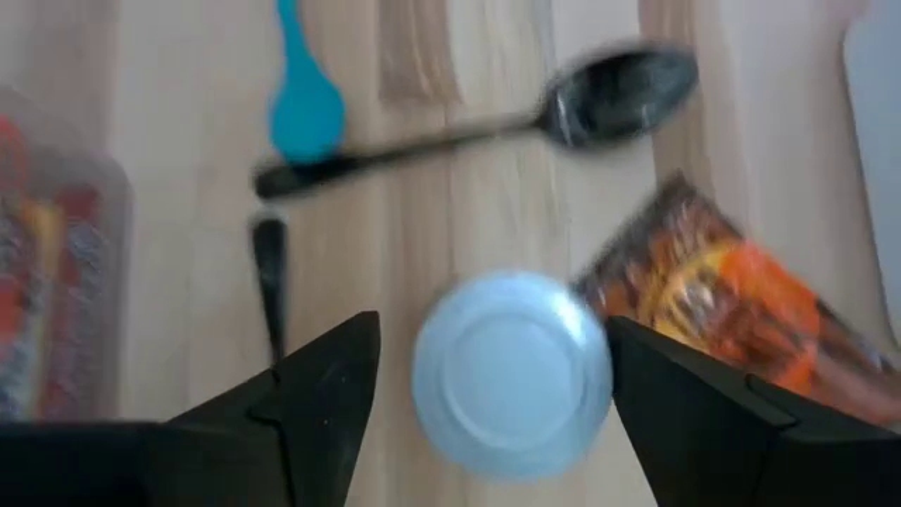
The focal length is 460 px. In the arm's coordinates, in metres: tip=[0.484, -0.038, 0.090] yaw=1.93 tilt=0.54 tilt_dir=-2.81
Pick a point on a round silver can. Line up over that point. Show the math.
Round silver can: pixel (511, 372)
Going straight down, the gripper lands at: (495, 335)
Error right in the picture ≈ 0.002 m
Error up in the picture ≈ -0.008 m
Picture right, in the arm's axes = (cos(yaw), sin(yaw)) = (cos(1.93), sin(1.93)) = (-0.352, 0.936)
Picture up, in the arm's axes = (-sin(yaw), cos(yaw)) = (-0.936, -0.352)
Move = error right · picture right + error up · picture up = 0.002 · (-0.352, 0.936) + (-0.008) · (-0.936, -0.352) = (0.007, 0.005) m
Goal = tip + move = (0.484, -0.038) + (0.007, 0.005) = (0.491, -0.033) m
Length of the move = √(0.007² + 0.005²) = 0.009 m
Lined up already (within 0.02 m)? 0.009 < 0.02, so yes
